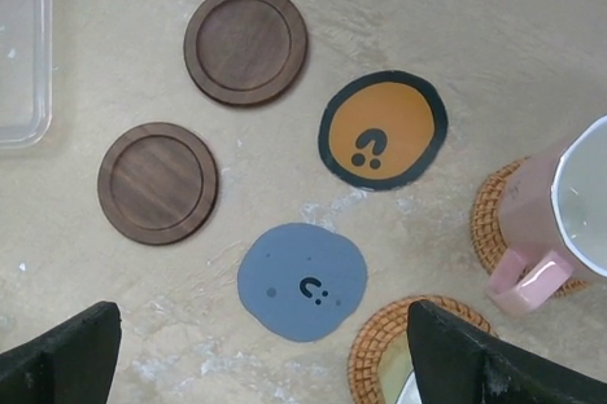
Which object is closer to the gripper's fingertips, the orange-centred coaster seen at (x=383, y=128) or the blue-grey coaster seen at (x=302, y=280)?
blue-grey coaster

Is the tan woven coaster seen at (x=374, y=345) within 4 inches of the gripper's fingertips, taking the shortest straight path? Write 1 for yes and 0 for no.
0

